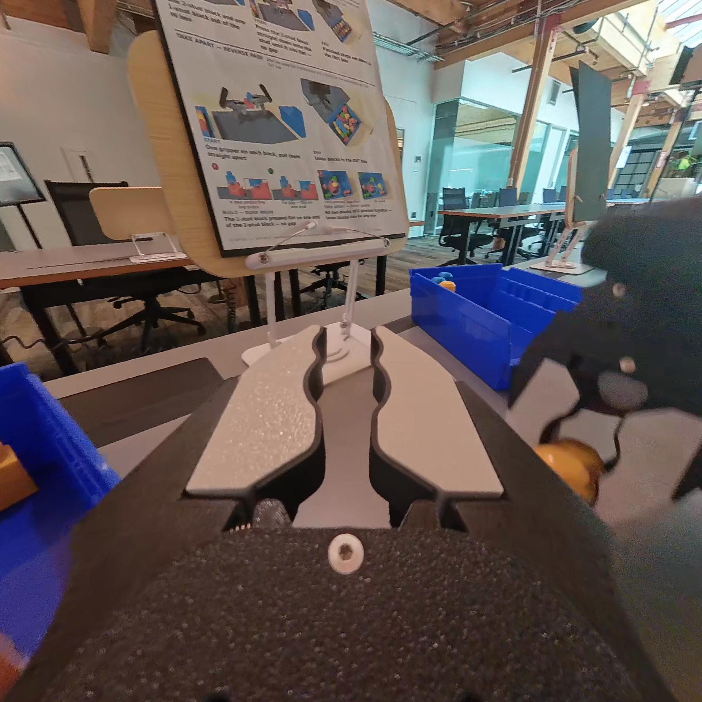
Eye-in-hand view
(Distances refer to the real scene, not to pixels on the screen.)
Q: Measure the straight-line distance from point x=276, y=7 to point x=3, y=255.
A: I get 1971 millimetres.
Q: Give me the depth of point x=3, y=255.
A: I'd estimate 1453 millimetres.
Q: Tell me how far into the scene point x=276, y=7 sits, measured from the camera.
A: That's 343 millimetres.
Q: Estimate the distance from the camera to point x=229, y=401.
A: Its depth is about 84 millimetres.
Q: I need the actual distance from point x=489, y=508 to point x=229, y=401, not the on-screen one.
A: Roughly 70 millimetres.
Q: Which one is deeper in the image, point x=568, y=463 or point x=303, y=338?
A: My answer is point x=568, y=463.
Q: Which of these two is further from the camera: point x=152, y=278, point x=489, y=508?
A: Point x=152, y=278 is deeper.
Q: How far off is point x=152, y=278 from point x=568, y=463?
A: That's roughly 1708 millimetres.
